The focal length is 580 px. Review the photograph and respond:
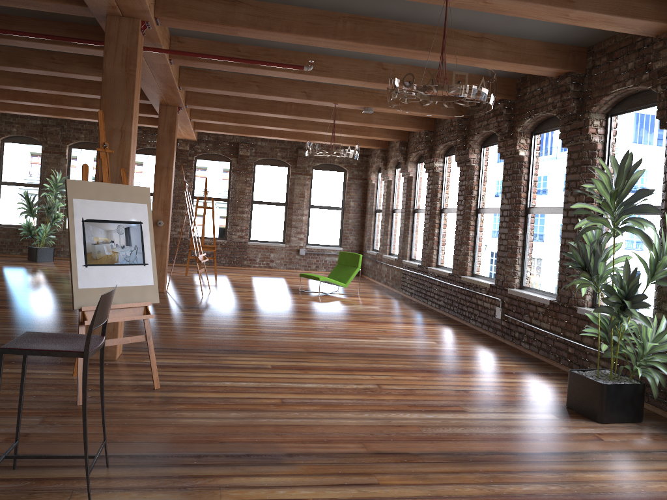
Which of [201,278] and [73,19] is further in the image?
[201,278]

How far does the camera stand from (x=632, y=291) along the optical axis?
14.1 ft

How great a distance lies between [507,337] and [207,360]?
3883 mm

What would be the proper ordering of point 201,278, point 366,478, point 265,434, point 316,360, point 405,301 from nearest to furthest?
point 366,478, point 265,434, point 316,360, point 405,301, point 201,278

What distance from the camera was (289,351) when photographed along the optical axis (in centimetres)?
601

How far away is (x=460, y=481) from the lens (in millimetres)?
3221

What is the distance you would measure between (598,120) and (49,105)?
924cm

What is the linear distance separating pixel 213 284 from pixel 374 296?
3.07 meters

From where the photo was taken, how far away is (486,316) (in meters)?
7.91

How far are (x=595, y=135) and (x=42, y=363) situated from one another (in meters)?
5.67

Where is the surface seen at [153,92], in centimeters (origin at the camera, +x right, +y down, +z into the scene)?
(-264, -192, 845)

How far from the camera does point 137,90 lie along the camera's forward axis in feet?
17.4

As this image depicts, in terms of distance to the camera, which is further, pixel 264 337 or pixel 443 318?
pixel 443 318

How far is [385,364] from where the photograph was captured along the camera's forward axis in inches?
226

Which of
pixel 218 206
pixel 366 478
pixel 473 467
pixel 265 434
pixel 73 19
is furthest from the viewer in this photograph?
pixel 218 206

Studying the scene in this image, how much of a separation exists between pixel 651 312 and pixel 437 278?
15.6ft

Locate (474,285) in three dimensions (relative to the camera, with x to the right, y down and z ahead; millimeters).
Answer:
(2044, 901, 8363)

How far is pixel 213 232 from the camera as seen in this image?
1253cm

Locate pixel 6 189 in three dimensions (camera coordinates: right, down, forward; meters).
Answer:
(-7.73, -0.79, 13.62)

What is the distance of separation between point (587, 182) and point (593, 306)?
4.20ft

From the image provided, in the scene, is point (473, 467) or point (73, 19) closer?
point (473, 467)

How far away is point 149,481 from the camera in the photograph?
116 inches

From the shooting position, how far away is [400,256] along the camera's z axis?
11.9 meters
